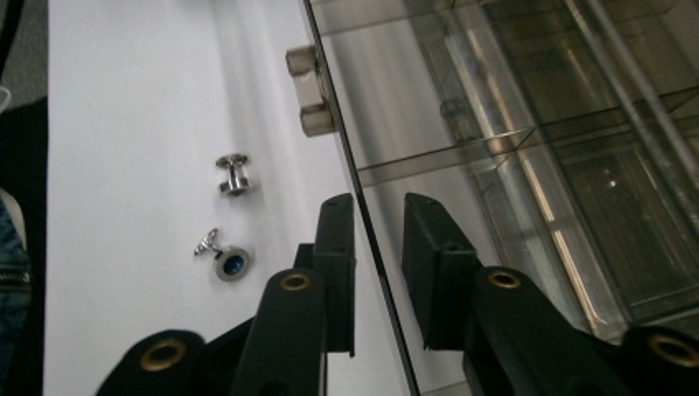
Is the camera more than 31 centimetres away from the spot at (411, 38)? Nope.
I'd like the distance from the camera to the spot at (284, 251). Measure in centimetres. Roughly 19.1 centimetres.
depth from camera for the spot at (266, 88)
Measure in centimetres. Roughly 22.2 centimetres.
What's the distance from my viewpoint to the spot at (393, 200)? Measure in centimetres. Roughly 20.2 centimetres.
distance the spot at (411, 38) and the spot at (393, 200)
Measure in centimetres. Roughly 11.6 centimetres.
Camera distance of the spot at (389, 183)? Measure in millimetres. Roughly 205 millimetres.
